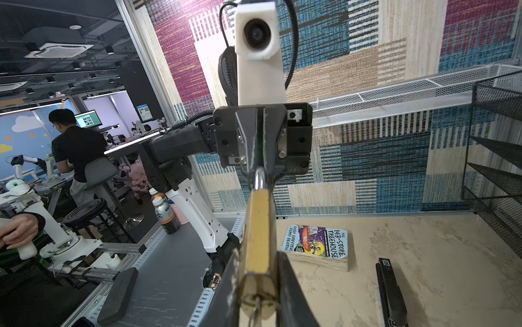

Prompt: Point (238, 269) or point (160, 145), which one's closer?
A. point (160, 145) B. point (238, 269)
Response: B

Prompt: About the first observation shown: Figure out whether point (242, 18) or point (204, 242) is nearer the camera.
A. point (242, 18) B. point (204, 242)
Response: A

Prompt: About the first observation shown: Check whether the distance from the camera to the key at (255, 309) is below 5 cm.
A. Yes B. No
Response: B

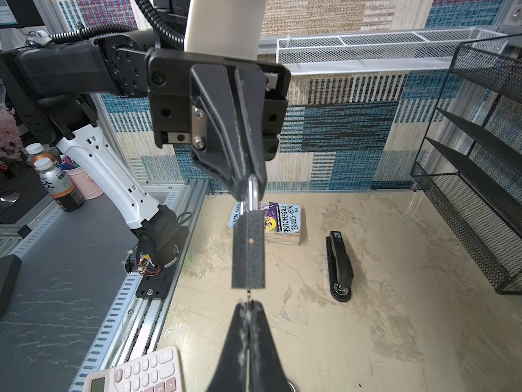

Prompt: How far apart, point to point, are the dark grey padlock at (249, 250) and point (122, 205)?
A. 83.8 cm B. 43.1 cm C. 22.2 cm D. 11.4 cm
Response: B

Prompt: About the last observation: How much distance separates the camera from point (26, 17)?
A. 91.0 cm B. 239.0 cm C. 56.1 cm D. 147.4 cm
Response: C

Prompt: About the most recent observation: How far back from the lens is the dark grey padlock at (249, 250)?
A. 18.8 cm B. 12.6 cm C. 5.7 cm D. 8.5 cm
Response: D

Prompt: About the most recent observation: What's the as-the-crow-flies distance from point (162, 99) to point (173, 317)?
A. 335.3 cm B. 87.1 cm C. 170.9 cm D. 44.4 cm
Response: D

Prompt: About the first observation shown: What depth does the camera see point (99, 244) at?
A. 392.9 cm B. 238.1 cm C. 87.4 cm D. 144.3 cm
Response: C

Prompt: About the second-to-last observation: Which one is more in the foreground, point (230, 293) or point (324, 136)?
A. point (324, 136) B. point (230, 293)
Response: B

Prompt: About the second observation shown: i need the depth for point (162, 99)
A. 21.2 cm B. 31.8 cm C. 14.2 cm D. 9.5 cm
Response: C

